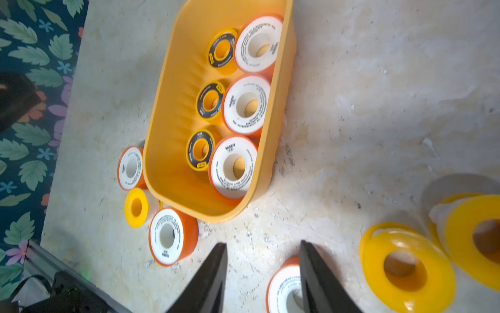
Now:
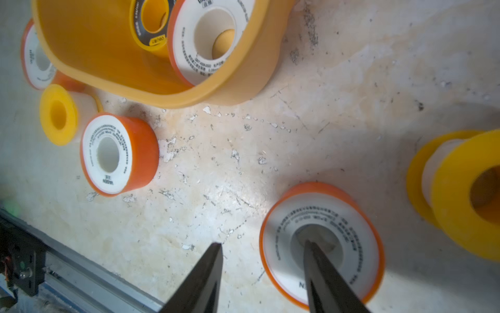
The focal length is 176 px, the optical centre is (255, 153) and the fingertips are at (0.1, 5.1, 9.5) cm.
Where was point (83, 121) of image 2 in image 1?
[152, 212]
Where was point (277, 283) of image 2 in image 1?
out of view
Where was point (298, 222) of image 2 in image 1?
[289, 287]
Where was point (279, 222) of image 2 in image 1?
[278, 287]
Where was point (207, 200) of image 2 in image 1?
[231, 268]
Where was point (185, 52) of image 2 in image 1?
[218, 175]
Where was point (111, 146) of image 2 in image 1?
[169, 230]
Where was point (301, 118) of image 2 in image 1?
[289, 210]
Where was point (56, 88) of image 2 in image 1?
[138, 191]
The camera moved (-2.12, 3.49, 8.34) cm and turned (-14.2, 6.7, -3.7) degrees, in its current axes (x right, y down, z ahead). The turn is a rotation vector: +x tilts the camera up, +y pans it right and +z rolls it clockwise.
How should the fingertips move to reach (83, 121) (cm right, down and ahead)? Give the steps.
Match in image 1: (152, 212)
Lens distortion: small
With the camera's turn undone = (152, 212) rotated by (14.2, -6.7, 3.7) degrees = (126, 162)
Disparity in x = 126 − 83 = 43 px
Pixels from centre = 126 − 255 = -129 px
Depth = (focal length × move right − pixels from centre × move ahead) / disparity = (176 × (-2.12) − (-129) × 8.34) / 43 = (-373.12 − (-1075.86)) / 43 = 702.74 / 43 = 16.3 cm
Right of the camera ≈ -16.1 cm
Down from the camera ≈ -2.7 cm
From the fingertips = (right, down, depth) − fingertips = (-16.1, -2.7, 16.3) − (0.1, 5.1, 9.5) = (-16.2, -7.8, 6.8) cm
Would closing now pinch that exact spot? no
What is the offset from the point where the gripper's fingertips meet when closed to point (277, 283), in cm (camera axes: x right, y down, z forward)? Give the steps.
Match in image 1: out of view, so can't triangulate
Depth ≈ 10.9 cm
Right of the camera ≈ 1.3 cm
Down from the camera ≈ 7.6 cm
From the fingertips = (right, down, depth) − fingertips = (1.3, 7.6, 10.9) − (0.1, 5.1, 9.5) = (1.2, 2.5, 1.4) cm
Would closing now pinch that exact spot? no
